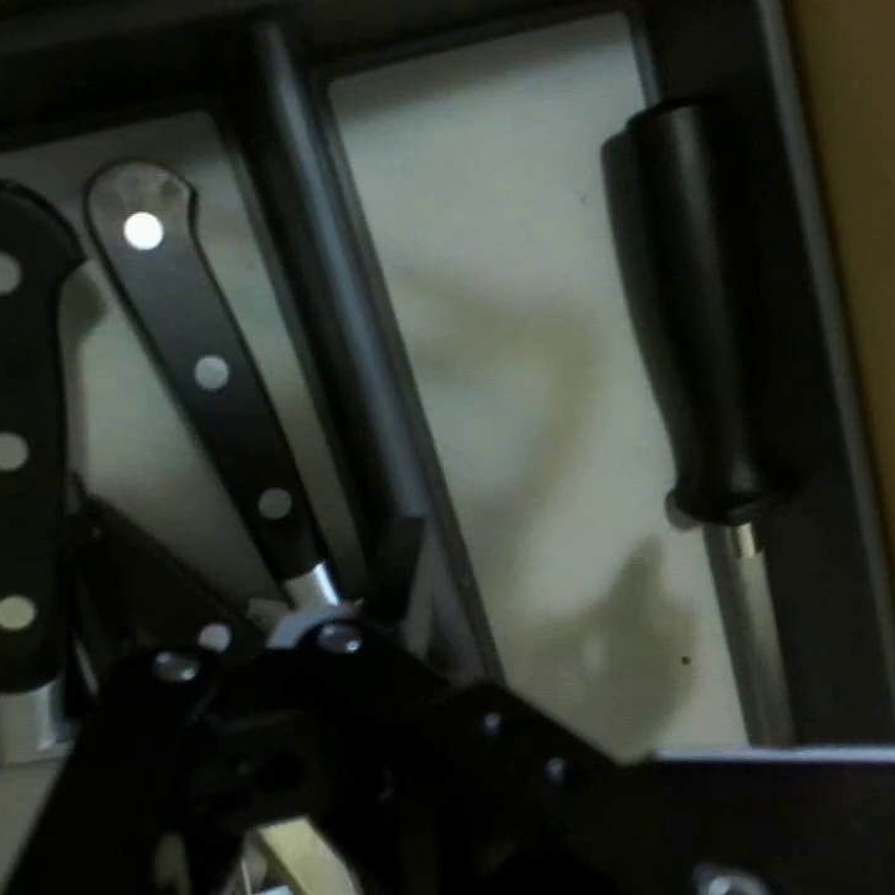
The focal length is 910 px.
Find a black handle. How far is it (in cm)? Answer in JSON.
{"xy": [4, 244], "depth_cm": 16.4}
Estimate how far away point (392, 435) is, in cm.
21.4
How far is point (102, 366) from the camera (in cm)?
22.0
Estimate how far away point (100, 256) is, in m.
0.201
